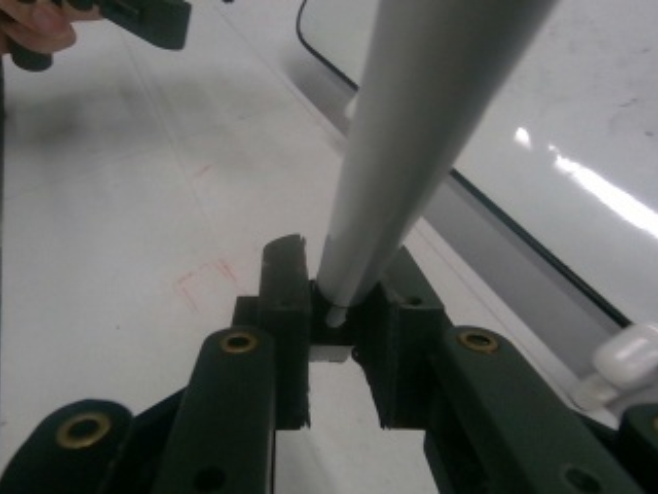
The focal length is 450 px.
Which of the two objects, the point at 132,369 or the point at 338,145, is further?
the point at 338,145

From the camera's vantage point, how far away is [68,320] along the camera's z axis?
0.198m

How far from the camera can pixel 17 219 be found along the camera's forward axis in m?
0.242

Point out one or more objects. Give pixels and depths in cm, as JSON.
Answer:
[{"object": "pale grey marker", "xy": [412, 132], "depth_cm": 4.5}]

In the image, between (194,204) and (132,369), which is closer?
(132,369)

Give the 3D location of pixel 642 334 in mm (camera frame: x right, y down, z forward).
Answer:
(96, 27, 145)

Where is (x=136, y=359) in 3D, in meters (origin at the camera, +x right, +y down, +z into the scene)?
(-0.082, 0.048, 0.185)

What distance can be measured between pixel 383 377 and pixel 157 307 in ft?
0.494

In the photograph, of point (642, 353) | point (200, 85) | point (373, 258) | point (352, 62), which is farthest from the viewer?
point (200, 85)

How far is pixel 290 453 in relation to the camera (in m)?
0.159

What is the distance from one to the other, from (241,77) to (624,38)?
24.2cm

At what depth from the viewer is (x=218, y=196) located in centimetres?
24.9

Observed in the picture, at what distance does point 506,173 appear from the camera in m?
0.192

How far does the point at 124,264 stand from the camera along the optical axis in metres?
0.219

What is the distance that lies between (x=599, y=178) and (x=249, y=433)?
16.6 centimetres

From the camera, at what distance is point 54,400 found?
17.4 cm

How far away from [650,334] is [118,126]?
12.19 inches

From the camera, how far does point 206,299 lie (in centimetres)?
20.4
